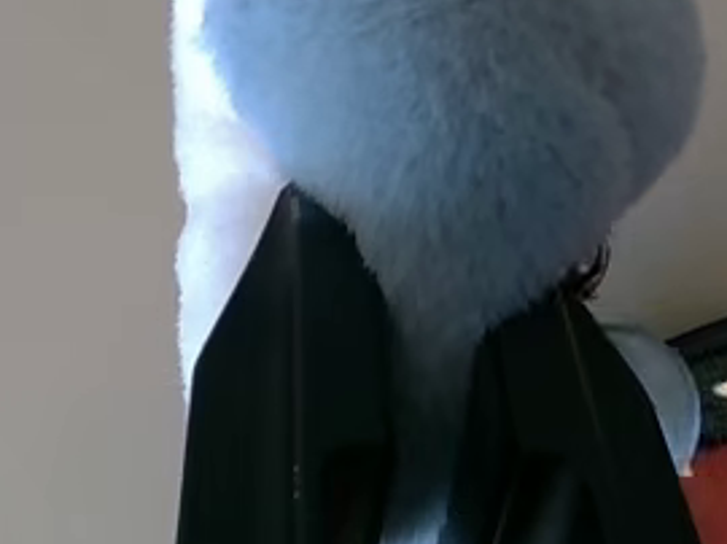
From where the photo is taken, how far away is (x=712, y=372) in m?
0.171

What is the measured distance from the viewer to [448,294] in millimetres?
104

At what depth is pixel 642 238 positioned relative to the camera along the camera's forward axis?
0.182 metres

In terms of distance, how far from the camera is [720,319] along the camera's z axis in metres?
0.175
